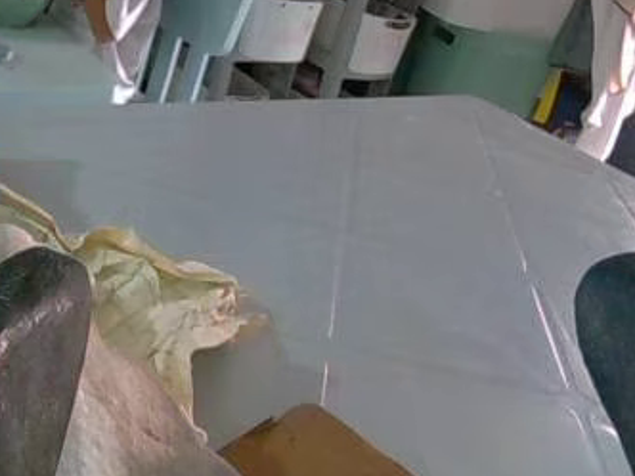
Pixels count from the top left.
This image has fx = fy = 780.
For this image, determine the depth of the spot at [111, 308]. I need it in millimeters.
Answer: Approximately 251 millimeters
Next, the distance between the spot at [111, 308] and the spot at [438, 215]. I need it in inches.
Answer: Approximately 10.7 inches
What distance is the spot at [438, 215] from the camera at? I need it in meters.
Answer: Approximately 0.480 meters
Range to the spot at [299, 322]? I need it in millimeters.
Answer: Approximately 327 millimeters
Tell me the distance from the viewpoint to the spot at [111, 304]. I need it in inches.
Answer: Approximately 9.9 inches
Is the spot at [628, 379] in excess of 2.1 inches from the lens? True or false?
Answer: True
